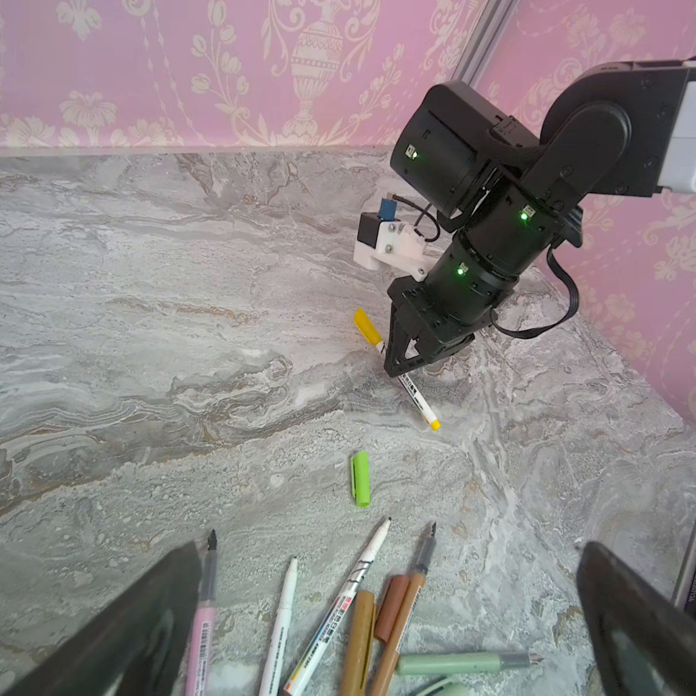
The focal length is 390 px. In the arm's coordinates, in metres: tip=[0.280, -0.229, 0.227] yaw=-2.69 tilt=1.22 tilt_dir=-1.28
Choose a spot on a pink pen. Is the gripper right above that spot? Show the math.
Pink pen: at (201, 670)
Spot straight below the gripper: (247, 654)
Gap right in the image ≈ -0.025 m
Gap up in the image ≈ -0.009 m
Image right, in the arm's axes = (cos(yaw), sin(yaw)) = (cos(-2.69), sin(-2.69)) = (-0.900, -0.436)
Image up, in the arm's axes = (-sin(yaw), cos(yaw)) = (0.436, -0.900)
Move = gap right · image right + gap up · image up = -0.025 · (-0.900, -0.436) + (-0.009) · (0.436, -0.900) = (0.019, 0.019) m
Target = tip + move = (0.280, -0.229) + (0.019, 0.019) = (0.299, -0.210) m
Length of the move = √(0.019² + 0.019²) = 0.027 m
Lined up (within 0.02 m)? 0.027 ≥ 0.02, so no
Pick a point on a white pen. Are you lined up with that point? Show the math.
White pen: at (274, 663)
Spot straight below the gripper: (247, 654)
Gap right in the image ≈ 0.016 m
Gap up in the image ≈ -0.004 m
Image right, in the arm's axes = (cos(yaw), sin(yaw)) = (cos(-2.69), sin(-2.69)) = (-0.900, -0.436)
Image up, in the arm's axes = (-sin(yaw), cos(yaw)) = (0.436, -0.900)
Move = gap right · image right + gap up · image up = 0.016 · (-0.900, -0.436) + (-0.004) · (0.436, -0.900) = (-0.016, -0.003) m
Target = tip + move = (0.280, -0.229) + (-0.016, -0.003) = (0.264, -0.232) m
Length of the move = √((-0.016)² + (-0.003)²) = 0.016 m
Lined up (within 0.02 m)? 0.016 < 0.02, so yes
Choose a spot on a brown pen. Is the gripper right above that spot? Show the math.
Brown pen: at (390, 656)
Spot straight below the gripper: (247, 654)
Gap right in the image ≈ 0.093 m
Gap up in the image ≈ 0.001 m
Image right, in the arm's axes = (cos(yaw), sin(yaw)) = (cos(-2.69), sin(-2.69)) = (-0.900, -0.436)
Image up, in the arm's axes = (-sin(yaw), cos(yaw)) = (0.436, -0.900)
Move = gap right · image right + gap up · image up = 0.093 · (-0.900, -0.436) + 0.001 · (0.436, -0.900) = (-0.083, -0.041) m
Target = tip + move = (0.280, -0.229) + (-0.083, -0.041) = (0.197, -0.270) m
Length of the move = √((-0.083)² + (-0.041)²) = 0.093 m
Lined up (within 0.02 m)? 0.093 ≥ 0.02, so no
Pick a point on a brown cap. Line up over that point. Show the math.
Brown cap: at (398, 583)
Spot straight below the gripper: (247, 654)
Gap right in the image ≈ 0.099 m
Gap up in the image ≈ 0.041 m
Image right, in the arm's axes = (cos(yaw), sin(yaw)) = (cos(-2.69), sin(-2.69)) = (-0.900, -0.436)
Image up, in the arm's axes = (-sin(yaw), cos(yaw)) = (0.436, -0.900)
Move = gap right · image right + gap up · image up = 0.099 · (-0.900, -0.436) + 0.041 · (0.436, -0.900) = (-0.071, -0.080) m
Target = tip + move = (0.280, -0.229) + (-0.071, -0.080) = (0.209, -0.309) m
Length of the move = √((-0.071)² + (-0.080)²) = 0.107 m
Lined up before the move (within 0.02 m)? 0.107 ≥ 0.02, so no
